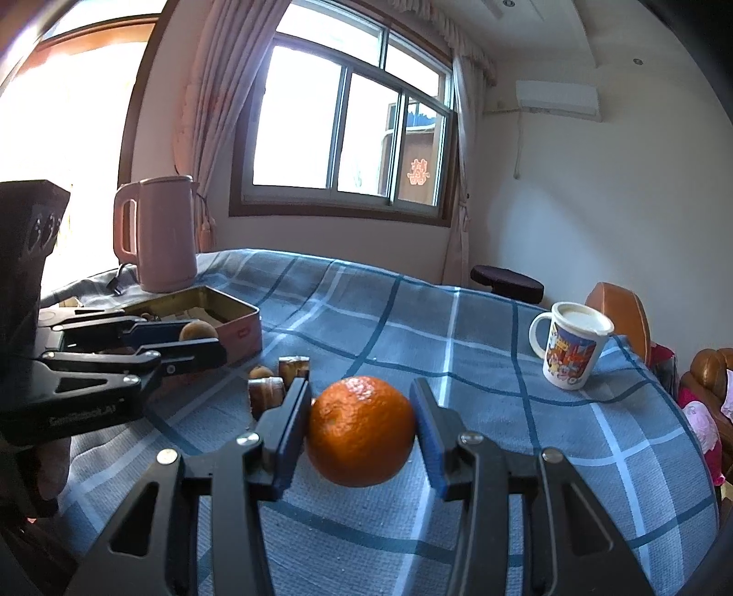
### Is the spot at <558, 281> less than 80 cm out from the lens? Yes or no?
no

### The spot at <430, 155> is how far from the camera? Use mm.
Maybe 2078 mm.

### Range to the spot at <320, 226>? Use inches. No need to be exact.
It's roughly 60 in from the lens.

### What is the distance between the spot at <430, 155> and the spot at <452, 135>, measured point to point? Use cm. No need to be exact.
Somewhere around 29 cm.

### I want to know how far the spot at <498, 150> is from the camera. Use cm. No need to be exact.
204 cm.

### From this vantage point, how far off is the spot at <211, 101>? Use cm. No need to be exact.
Depth: 78 cm.

